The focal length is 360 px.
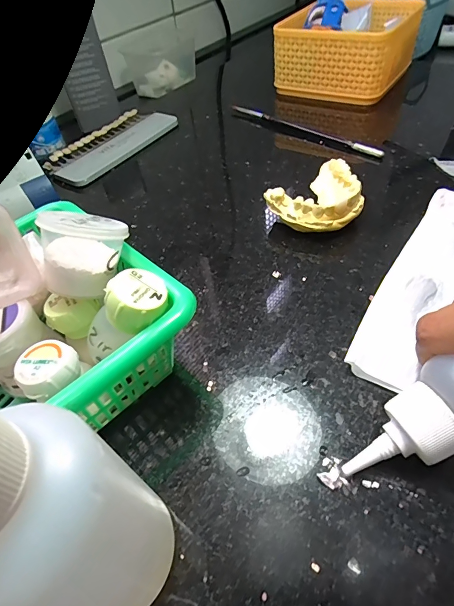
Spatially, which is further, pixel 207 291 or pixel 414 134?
pixel 414 134

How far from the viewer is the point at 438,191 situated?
0.263 metres

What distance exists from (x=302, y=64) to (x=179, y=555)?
45.1 centimetres

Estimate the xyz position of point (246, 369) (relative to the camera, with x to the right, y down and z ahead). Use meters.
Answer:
(0.010, 0.036, 0.194)

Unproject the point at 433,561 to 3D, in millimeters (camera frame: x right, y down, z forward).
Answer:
(76, 95, 133)

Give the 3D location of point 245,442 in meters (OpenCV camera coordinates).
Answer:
(0.009, 0.065, 0.169)

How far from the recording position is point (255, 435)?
0.171 metres

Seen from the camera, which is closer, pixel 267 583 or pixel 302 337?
pixel 267 583

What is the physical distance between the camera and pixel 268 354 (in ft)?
0.653

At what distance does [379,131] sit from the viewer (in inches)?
16.08

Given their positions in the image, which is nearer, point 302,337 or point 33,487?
point 33,487

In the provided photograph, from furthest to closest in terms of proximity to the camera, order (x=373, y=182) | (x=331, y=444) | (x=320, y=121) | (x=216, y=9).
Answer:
(x=216, y=9), (x=320, y=121), (x=373, y=182), (x=331, y=444)

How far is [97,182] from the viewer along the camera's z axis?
34.2 centimetres

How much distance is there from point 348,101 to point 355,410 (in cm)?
35.6

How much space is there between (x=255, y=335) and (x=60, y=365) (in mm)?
104

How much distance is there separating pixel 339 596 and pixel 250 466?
2.15 inches

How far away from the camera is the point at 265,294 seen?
228mm

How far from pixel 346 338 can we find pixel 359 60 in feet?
1.031

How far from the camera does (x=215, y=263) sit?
252 mm

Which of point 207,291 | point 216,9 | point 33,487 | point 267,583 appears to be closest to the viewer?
point 33,487

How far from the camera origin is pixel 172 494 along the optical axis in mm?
158

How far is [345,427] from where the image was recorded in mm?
168

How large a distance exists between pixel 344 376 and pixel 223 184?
0.203 meters
